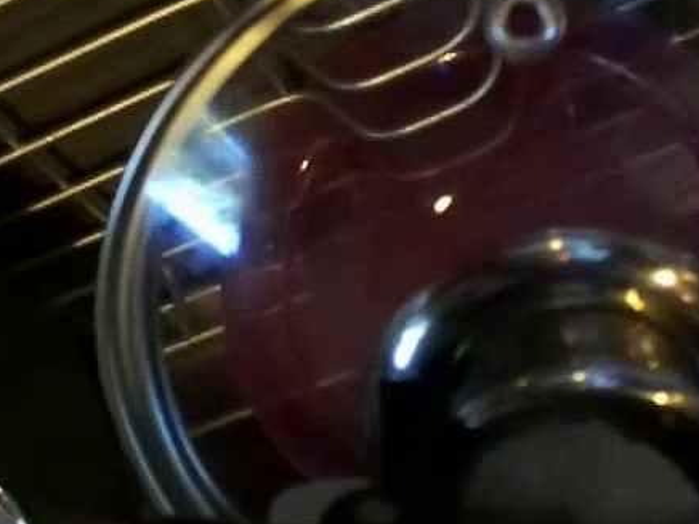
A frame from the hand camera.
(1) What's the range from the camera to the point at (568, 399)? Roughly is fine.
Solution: Approximately 16 centimeters.
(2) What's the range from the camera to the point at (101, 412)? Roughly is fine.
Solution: Approximately 46 centimeters.
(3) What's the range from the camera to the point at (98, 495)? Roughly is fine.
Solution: Approximately 42 centimeters.
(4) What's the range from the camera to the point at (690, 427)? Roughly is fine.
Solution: Approximately 16 centimeters.
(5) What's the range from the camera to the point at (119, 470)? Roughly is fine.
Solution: Approximately 44 centimeters.
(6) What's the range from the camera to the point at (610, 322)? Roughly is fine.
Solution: Approximately 17 centimeters.
